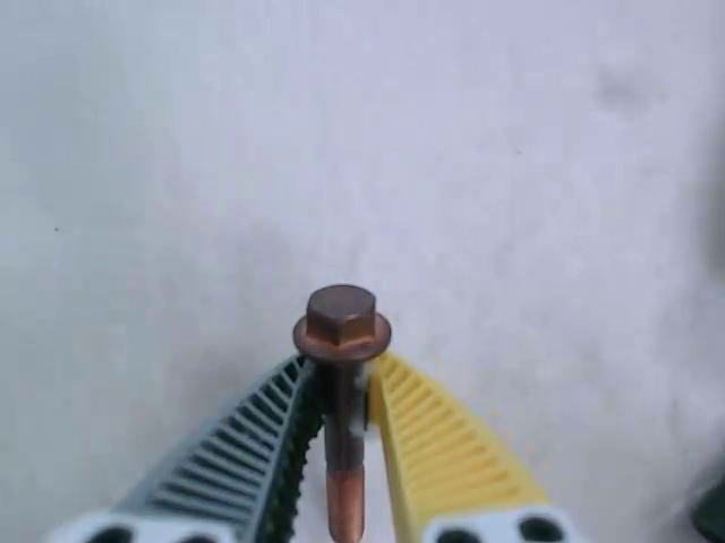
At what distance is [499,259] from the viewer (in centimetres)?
16.2

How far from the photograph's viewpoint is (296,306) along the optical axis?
0.158 m

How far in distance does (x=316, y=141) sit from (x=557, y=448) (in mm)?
121

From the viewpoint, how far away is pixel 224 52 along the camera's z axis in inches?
6.91

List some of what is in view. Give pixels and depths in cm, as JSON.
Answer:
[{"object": "copper bolt", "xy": [342, 327], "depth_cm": 10.4}]

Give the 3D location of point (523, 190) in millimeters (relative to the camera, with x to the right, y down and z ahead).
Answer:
(52, -27, 167)

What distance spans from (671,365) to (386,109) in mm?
121

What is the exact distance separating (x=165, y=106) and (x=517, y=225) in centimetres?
12.2

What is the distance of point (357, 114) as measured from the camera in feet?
0.563

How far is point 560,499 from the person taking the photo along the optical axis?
14.8 centimetres

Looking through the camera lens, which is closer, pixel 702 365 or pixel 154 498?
pixel 154 498

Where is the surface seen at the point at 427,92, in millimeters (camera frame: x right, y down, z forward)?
(22, -61, 174)

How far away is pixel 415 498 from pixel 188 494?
0.037m

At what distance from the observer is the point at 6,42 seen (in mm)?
175

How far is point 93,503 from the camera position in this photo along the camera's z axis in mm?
145

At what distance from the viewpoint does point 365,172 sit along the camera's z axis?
0.167 m

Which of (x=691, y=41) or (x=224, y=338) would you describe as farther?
(x=691, y=41)
